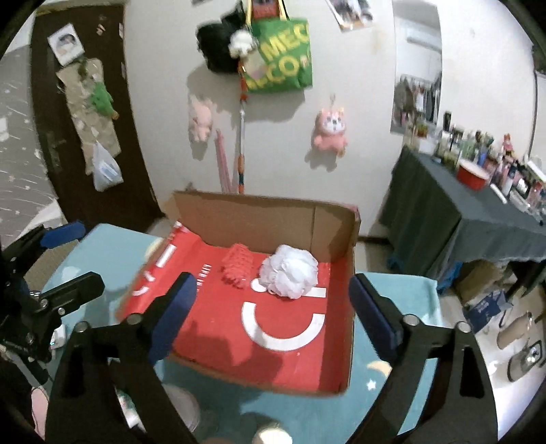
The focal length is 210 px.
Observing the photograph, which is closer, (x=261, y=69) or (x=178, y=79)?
(x=261, y=69)

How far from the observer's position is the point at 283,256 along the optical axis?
343mm

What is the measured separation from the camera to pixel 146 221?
62.37 inches

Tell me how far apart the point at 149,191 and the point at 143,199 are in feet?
0.317

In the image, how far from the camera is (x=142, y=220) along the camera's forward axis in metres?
1.521

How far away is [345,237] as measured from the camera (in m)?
0.359

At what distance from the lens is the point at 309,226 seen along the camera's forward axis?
0.365m

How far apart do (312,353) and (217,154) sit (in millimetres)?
1273

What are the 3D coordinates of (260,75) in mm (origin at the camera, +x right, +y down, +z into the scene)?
(-49, -635, 789)

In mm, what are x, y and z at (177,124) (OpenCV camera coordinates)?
(-629, -628, 1222)

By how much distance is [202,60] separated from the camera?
92.5 cm

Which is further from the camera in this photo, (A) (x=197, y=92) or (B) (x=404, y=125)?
(A) (x=197, y=92)

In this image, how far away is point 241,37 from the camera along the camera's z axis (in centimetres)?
65.3

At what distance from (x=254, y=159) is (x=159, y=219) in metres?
1.116

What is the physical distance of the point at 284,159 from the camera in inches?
47.75

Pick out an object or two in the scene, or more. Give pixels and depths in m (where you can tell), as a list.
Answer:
- red printed floor (344, 341): 0.240 m
- light-blue cloth (364, 403)

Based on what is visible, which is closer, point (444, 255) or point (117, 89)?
point (444, 255)

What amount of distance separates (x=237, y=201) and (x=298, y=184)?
3.181 feet
